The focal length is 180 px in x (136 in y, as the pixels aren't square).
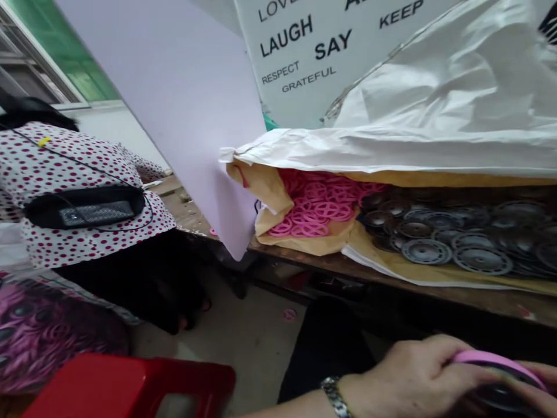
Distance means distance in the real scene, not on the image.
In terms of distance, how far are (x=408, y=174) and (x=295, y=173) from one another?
33.2 centimetres

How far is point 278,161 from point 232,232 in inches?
8.63

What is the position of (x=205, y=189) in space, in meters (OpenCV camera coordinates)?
(-0.135, -0.048, 0.323)

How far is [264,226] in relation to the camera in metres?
0.486

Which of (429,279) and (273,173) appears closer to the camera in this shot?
(429,279)

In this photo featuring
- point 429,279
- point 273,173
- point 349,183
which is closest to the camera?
point 429,279

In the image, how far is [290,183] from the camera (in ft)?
2.034

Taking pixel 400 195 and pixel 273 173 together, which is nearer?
pixel 273 173

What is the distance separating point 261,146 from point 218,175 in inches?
4.42

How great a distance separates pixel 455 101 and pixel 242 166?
1.727 ft

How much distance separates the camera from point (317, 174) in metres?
0.628

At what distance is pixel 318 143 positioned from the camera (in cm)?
34.1

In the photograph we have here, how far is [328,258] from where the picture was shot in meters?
0.418

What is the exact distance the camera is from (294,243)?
43.5 cm

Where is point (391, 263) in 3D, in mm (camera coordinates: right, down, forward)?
(200, 132, 369)

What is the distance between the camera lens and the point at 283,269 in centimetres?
105.5

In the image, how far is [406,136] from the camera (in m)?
0.266

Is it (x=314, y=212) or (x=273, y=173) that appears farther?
(x=314, y=212)

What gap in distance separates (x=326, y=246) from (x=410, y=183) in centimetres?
22.3

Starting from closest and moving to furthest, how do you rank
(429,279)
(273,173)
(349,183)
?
(429,279) < (273,173) < (349,183)

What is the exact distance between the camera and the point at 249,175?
40.4 centimetres

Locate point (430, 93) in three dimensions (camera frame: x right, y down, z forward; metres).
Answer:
(0.402, -0.413, 0.577)

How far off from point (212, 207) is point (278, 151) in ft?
0.601
